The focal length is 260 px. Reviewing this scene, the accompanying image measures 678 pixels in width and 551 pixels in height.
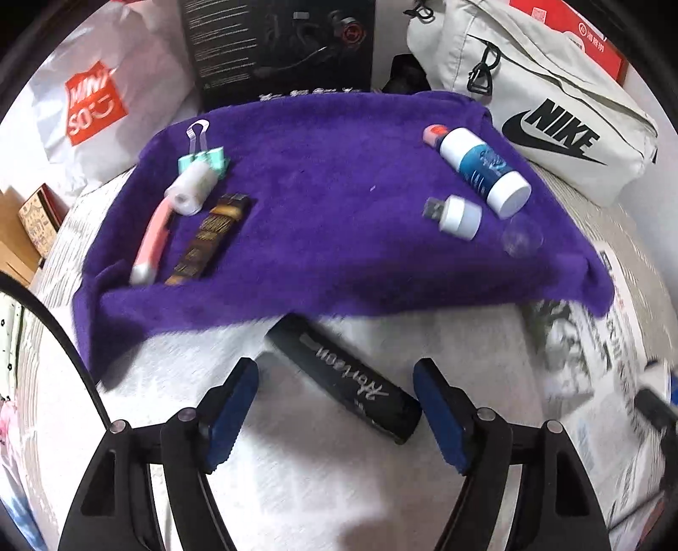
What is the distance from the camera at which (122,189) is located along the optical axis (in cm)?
14.5

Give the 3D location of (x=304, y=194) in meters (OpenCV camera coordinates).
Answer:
(-0.020, -0.069, 0.168)

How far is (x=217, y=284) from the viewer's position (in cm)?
10.1

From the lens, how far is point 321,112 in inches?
7.99

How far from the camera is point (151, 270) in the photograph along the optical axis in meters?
0.135

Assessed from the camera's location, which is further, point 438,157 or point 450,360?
point 438,157

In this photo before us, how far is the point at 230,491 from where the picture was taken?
0.300ft

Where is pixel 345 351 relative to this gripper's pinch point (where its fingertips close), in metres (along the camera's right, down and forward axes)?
(0.005, -0.009, -0.015)

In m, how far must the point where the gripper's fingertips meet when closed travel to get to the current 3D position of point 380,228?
0.084

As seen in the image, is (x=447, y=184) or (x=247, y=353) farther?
(x=447, y=184)

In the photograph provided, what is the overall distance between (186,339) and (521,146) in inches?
14.13

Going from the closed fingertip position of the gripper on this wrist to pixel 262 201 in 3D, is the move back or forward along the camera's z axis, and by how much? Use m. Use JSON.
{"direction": "forward", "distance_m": 0.036}

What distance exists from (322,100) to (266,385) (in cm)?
24.2

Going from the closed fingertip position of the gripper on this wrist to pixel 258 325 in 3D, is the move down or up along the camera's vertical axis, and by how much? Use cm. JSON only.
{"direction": "up", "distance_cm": 1.9}

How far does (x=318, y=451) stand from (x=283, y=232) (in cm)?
12.3

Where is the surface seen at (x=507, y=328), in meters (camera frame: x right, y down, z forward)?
(0.101, 0.020, 0.127)

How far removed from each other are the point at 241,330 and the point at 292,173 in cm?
12.2

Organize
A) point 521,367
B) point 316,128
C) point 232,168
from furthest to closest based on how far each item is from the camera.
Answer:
point 316,128, point 232,168, point 521,367

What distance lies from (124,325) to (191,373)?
48mm

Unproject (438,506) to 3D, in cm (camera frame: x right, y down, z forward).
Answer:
(5.0, 10.1, 8.6)

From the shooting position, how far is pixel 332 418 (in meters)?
0.110

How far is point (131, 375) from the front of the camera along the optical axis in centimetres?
11.6

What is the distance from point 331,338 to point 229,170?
0.163 m

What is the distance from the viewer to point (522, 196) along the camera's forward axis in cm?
13.9

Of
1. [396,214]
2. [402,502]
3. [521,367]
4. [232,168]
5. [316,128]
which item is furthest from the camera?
[316,128]

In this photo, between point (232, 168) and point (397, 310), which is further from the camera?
point (232, 168)

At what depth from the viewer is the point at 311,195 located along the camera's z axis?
0.550 feet
